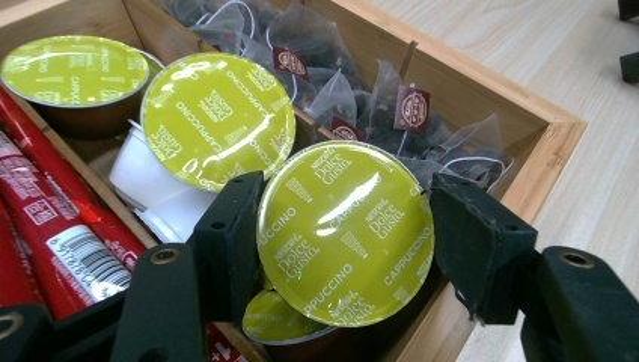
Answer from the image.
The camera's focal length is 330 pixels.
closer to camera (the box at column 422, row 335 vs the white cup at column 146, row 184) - the box
